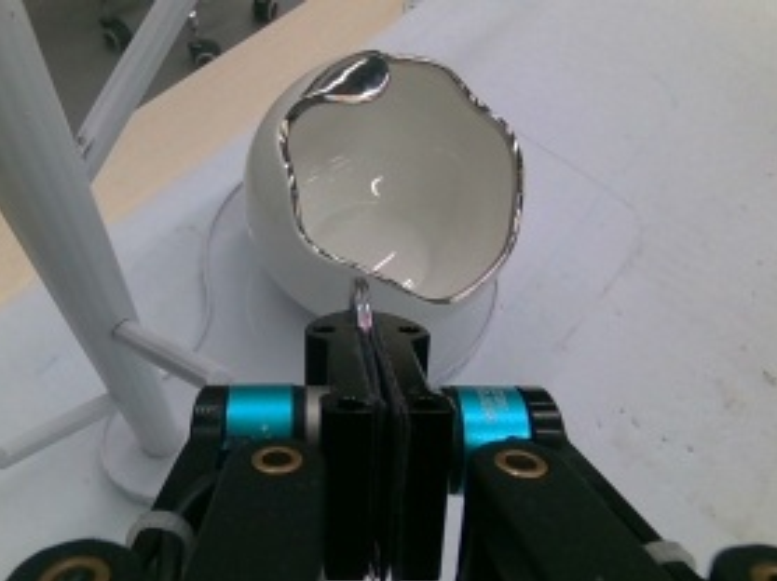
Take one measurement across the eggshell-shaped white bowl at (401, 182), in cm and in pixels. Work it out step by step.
True span ≈ 12.6 cm
Opposite edges: (261, 128), (506, 258)
Span in the image = √((506 - 261)² + (258 - 128)²) = 277 px
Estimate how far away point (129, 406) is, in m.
0.23
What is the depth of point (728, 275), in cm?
37.9
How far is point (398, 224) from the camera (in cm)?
34.5
